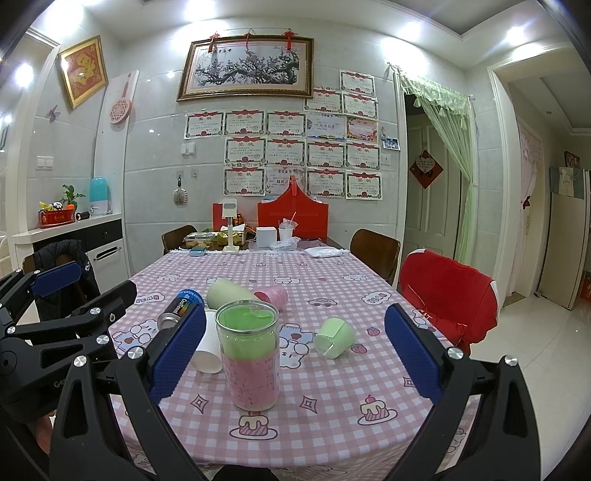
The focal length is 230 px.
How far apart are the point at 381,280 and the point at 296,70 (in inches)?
59.55

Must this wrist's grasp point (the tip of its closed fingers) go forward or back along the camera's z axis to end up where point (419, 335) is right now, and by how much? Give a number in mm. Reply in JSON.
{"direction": "back", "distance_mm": 47}

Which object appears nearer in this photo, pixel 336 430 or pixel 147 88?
pixel 336 430

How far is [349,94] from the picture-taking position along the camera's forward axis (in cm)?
139.7

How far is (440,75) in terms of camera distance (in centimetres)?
140.8

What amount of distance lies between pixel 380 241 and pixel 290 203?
553mm

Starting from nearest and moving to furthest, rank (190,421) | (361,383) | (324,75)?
(190,421)
(361,383)
(324,75)

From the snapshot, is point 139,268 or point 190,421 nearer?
point 190,421

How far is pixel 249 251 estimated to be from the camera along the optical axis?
1.009m

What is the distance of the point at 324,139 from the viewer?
1455 millimetres

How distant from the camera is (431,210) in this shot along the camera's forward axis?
2.114m

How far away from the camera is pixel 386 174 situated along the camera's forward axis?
1548 mm

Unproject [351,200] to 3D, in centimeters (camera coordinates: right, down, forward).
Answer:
(39.8, -28.9, 156.0)

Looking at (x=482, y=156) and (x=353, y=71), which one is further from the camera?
(x=482, y=156)

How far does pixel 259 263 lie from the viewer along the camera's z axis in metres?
0.856

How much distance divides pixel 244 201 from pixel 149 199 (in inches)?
28.73

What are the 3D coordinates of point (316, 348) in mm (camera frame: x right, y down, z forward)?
(36, 180, 356)

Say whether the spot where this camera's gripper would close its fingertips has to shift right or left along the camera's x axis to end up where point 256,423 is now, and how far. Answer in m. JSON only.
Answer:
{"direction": "left", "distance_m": 0.048}

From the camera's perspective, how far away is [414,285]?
75.7 cm

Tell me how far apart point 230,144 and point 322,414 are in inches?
60.33

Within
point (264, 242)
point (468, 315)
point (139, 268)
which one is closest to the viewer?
point (468, 315)

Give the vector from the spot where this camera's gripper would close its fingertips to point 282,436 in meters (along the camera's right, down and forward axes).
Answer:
(-0.016, 0.189, 0.065)

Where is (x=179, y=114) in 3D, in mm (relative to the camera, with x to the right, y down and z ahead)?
(-826, -912, 1302)

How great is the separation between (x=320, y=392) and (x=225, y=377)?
14.2cm

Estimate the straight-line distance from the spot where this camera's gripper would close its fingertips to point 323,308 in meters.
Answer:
0.418

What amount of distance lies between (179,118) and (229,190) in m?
0.674

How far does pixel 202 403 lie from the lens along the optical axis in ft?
0.752
